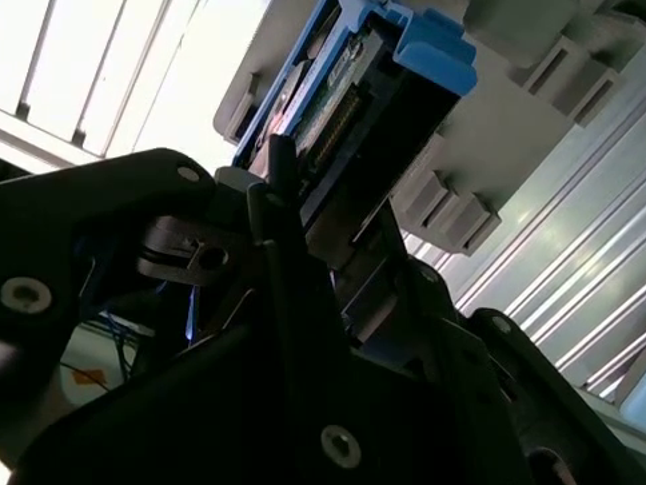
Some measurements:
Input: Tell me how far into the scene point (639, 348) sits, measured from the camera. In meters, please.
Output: 0.471
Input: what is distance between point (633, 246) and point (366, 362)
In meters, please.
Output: 0.396
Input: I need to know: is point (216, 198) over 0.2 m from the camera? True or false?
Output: false
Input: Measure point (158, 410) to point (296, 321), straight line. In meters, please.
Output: 0.025
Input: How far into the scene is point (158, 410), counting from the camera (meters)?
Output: 0.067
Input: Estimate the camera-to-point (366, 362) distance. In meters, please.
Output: 0.091
